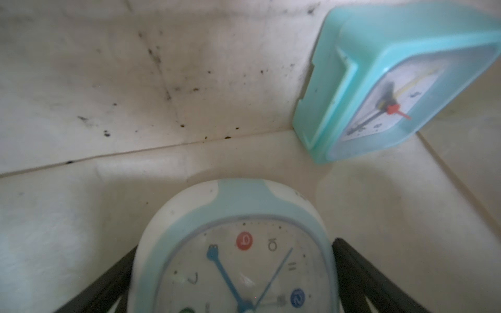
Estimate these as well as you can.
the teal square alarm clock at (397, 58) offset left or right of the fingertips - Right by 5.5 cm.
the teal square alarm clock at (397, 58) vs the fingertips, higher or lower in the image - Higher.
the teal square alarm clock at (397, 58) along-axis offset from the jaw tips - 1.0 cm.
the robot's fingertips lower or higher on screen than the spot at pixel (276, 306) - Higher.
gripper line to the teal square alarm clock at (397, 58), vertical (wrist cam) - Up by 8.8 cm.
